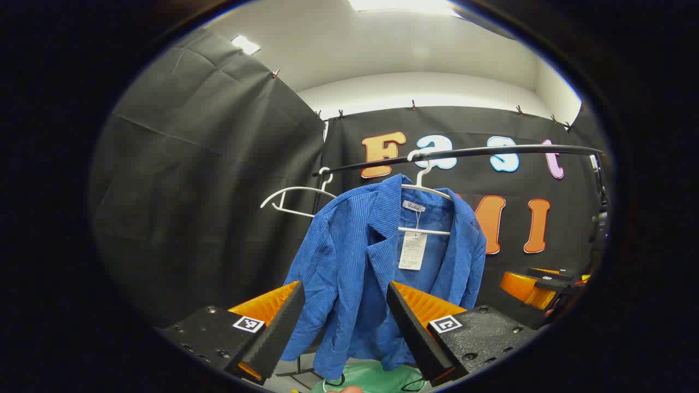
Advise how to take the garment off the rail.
lift its hanger's hook off the rail
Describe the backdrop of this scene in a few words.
black fabric curtains with colourful letters
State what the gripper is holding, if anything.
nothing is clearly gripped
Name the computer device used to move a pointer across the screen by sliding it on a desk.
a mouse
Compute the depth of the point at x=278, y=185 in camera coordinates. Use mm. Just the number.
848
